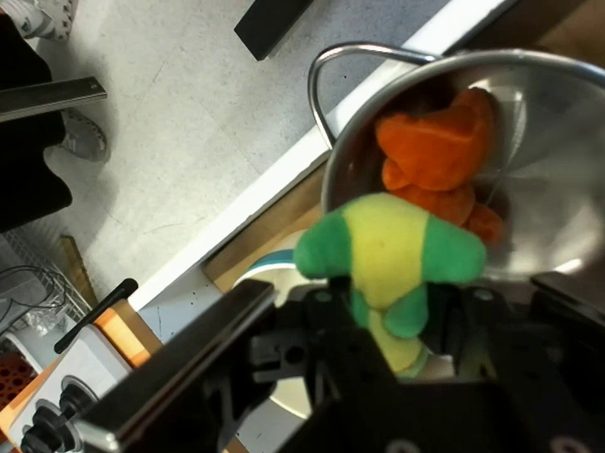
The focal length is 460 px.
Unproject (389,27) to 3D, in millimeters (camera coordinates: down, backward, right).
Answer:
(-313, -729, 136)

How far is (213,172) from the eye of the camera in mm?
1031

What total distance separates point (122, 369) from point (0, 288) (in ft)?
3.830

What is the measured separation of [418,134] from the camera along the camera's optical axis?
18.5cm

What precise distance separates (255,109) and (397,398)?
2.875ft

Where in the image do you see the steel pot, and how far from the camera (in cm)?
[584,207], 18.9 cm

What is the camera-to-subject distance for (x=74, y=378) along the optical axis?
0.366 metres

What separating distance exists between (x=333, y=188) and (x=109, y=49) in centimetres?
101.1

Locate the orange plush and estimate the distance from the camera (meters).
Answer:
(436, 150), 0.186 meters

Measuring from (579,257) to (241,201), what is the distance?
161 millimetres

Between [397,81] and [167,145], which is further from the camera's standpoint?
[167,145]

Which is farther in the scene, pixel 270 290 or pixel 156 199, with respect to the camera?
pixel 156 199

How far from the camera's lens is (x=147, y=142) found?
1093mm

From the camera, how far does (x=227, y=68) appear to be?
0.902 metres

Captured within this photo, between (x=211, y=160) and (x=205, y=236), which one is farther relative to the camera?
(x=211, y=160)

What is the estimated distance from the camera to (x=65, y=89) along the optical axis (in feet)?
1.019

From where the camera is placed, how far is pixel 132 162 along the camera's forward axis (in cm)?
114.8

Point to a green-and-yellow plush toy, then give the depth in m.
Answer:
(387, 242), 0.139 m

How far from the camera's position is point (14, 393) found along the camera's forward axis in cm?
123.4

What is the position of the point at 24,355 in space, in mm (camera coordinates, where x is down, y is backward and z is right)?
(368, -1309, -790)
